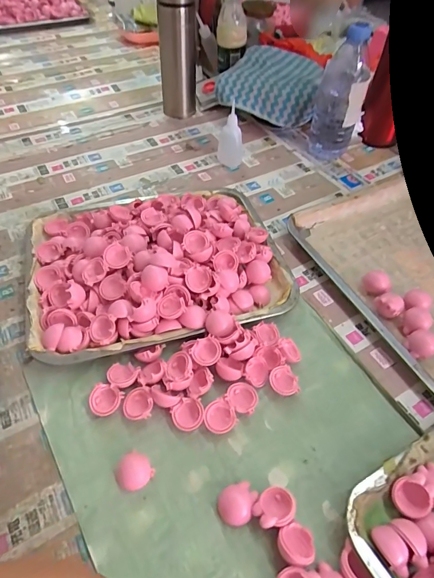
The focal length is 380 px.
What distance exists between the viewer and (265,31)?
2.588 ft

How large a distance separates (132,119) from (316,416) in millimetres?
637

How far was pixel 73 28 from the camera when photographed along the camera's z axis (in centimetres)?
105.4

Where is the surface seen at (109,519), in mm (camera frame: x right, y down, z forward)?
(-87, 186, 306)

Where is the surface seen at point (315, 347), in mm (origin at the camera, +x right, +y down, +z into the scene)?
(109, 64, 420)

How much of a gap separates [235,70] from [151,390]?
0.594 metres

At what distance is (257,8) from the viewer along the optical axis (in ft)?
2.619

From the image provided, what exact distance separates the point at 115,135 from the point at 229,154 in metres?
0.220

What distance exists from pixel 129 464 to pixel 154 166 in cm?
47.0

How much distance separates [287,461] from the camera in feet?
1.114

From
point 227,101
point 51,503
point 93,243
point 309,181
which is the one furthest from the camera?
point 227,101

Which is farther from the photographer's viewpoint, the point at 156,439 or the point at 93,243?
the point at 93,243

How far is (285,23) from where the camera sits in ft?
3.171

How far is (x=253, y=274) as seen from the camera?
1.491ft

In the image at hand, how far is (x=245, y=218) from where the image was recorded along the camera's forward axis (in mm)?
518

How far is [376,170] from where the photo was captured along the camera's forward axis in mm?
643

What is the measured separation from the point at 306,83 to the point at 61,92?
1.638 feet

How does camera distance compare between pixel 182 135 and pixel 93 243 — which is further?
pixel 182 135

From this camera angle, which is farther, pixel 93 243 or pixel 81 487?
pixel 93 243

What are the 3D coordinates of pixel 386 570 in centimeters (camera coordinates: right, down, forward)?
(12.3, 20.5, 27.6)

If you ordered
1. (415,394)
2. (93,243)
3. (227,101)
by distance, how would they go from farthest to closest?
(227,101), (93,243), (415,394)

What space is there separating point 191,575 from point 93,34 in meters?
1.227

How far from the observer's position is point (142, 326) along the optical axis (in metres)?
0.393
